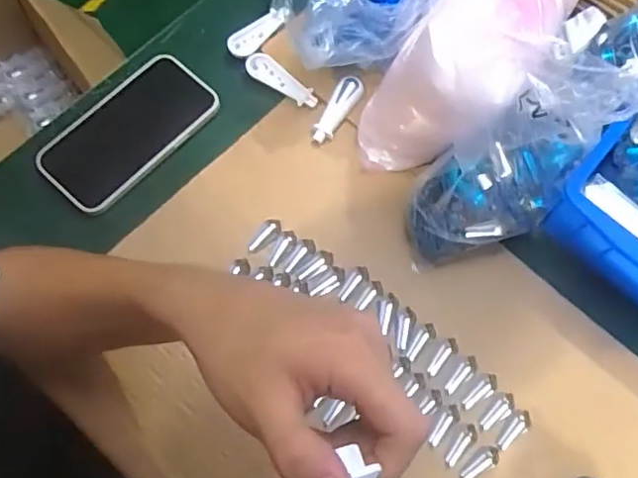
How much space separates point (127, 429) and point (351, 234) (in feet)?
0.81

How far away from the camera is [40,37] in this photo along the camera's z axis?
34.38 inches

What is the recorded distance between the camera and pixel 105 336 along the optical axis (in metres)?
0.38

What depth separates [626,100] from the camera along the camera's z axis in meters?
0.40

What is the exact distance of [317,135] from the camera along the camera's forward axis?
0.56m

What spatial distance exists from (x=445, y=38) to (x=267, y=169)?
202mm

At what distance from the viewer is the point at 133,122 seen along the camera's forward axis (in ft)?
1.79

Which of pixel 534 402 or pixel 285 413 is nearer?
pixel 285 413

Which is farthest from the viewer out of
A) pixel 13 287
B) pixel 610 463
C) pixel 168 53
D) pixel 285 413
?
pixel 168 53

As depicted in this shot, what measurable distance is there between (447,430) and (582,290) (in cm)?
18.9

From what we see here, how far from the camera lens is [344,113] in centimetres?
56.4

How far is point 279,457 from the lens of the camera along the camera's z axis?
216 mm

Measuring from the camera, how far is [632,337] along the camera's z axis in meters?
0.52

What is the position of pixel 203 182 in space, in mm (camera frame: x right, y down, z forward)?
(-106, -52, 542)

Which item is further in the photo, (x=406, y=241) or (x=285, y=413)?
(x=406, y=241)

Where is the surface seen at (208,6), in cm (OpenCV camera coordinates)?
(-11.5, -24.3, 61.7)

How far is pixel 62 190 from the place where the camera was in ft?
1.74

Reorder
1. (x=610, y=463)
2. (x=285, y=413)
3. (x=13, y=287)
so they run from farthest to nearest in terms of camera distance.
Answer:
(x=610, y=463) → (x=13, y=287) → (x=285, y=413)

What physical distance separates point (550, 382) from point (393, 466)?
32.2 centimetres

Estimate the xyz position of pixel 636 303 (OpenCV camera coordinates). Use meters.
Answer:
(0.283, 0.057, 0.520)

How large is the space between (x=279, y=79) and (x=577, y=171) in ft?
0.95

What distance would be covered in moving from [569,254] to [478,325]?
0.11m
